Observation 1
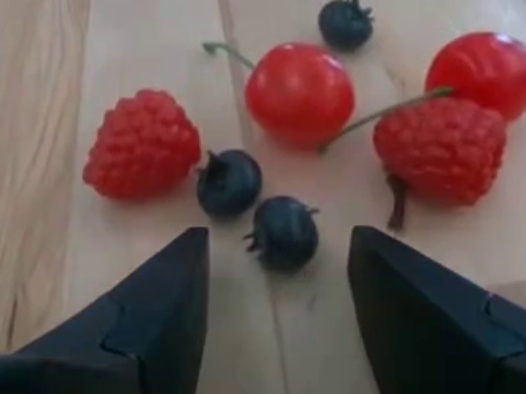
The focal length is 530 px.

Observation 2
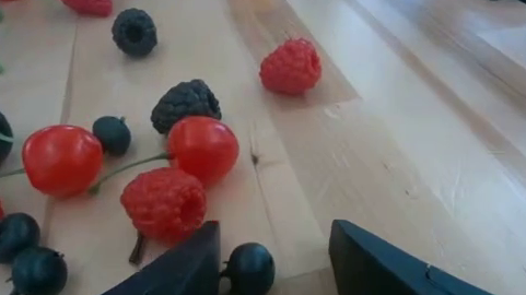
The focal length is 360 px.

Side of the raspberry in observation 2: left.
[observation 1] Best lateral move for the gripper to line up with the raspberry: left.
